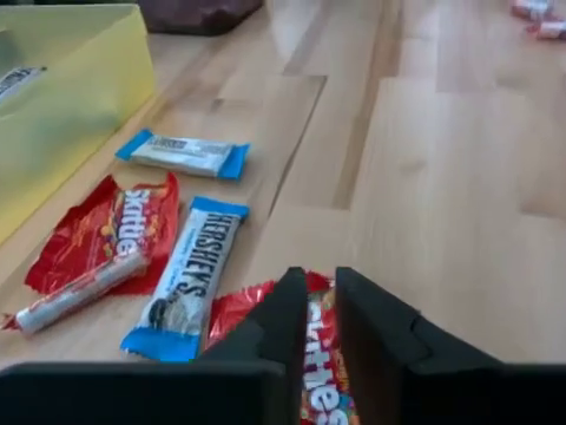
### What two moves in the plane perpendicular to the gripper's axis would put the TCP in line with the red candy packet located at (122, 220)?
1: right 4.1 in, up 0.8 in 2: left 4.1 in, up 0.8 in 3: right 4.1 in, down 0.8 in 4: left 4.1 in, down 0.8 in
4

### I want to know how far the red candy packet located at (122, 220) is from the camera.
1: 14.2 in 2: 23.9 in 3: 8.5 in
3

